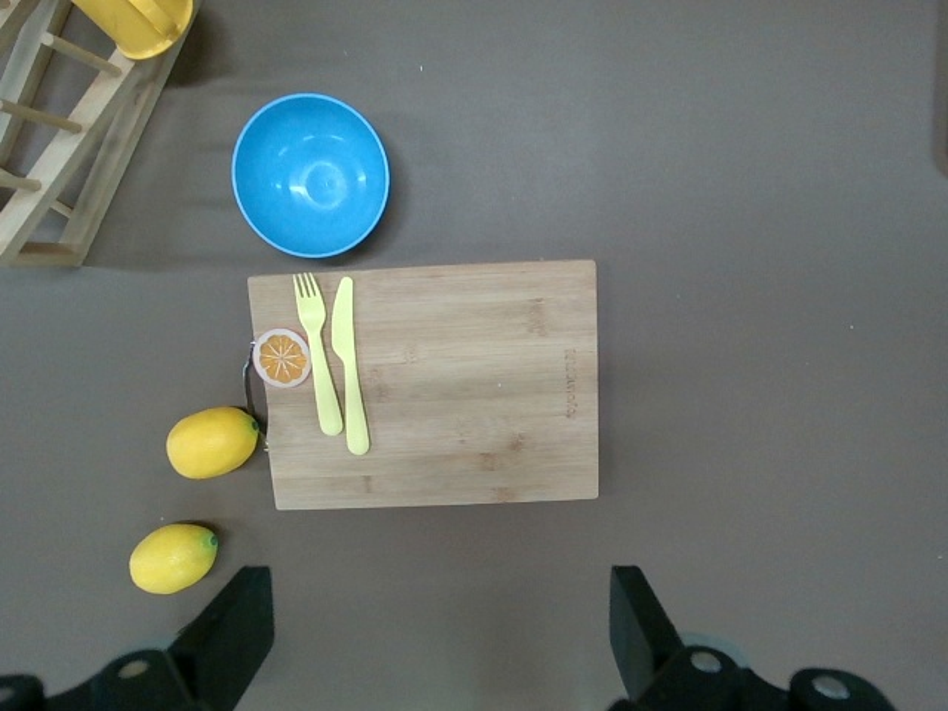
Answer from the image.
Turn this picture through a half turn: is the orange-slice disc then on the right or left of it?
Answer: right
Is there more horizontal room between the orange-slice disc and the left edge of the photo than between it and the right edge?
Answer: no
If this photo were flipped horizontally, which side would the blue bowl near 311,163 be on, right or left?
Answer: right
